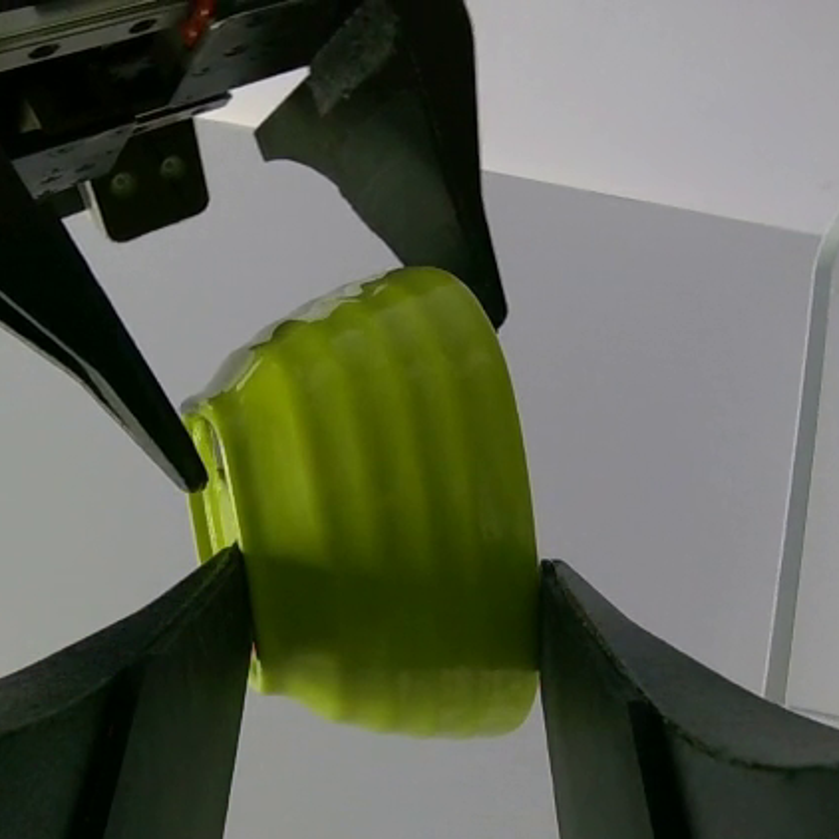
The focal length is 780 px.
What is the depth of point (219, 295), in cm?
67.5
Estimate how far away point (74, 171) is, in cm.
21.0
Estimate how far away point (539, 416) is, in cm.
66.1
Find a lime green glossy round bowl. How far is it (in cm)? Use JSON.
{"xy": [358, 436], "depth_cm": 13.3}
